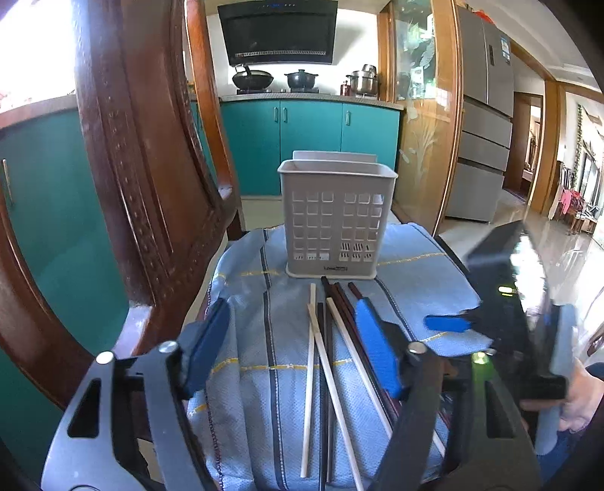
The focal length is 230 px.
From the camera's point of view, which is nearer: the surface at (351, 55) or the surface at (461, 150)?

The surface at (461, 150).

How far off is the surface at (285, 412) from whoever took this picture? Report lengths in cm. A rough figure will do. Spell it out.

Seventeen centimetres.

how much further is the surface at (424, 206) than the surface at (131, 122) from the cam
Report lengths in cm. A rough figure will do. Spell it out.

One hundred thirteen centimetres.

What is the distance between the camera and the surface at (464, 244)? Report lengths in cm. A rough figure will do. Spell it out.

One hundred twenty-five centimetres.

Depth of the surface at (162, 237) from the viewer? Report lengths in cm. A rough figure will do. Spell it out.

Nineteen centimetres.

